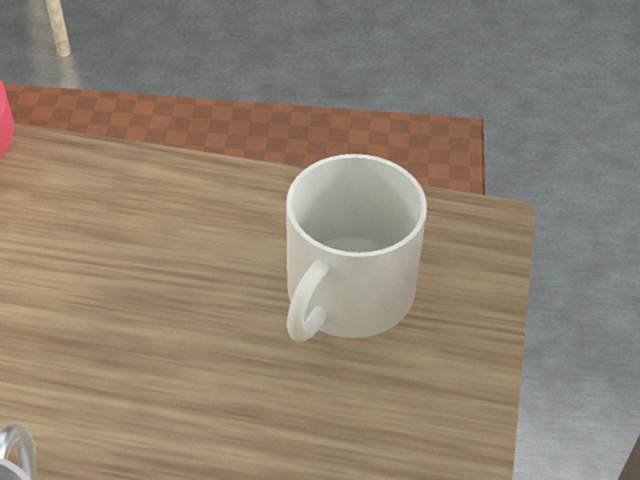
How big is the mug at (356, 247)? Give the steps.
Physical size ~ 11.7 cm
Endpoints: (356, 154), (357, 337)
Apparent size = sqrt((357 - 356)**2 + (337 - 154)**2) = 183 px
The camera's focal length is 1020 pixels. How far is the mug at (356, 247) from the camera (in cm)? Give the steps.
Depth = focal length * physical size / apparent size = 1020 * 11.7 / 183 = 65.2 cm
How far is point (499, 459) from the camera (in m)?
0.597
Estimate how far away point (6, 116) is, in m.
0.750
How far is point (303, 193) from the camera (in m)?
0.646
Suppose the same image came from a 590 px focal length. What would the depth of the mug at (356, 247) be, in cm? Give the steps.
Depth = focal length * physical size / apparent size = 590 * 11.7 / 183 = 37.7 cm
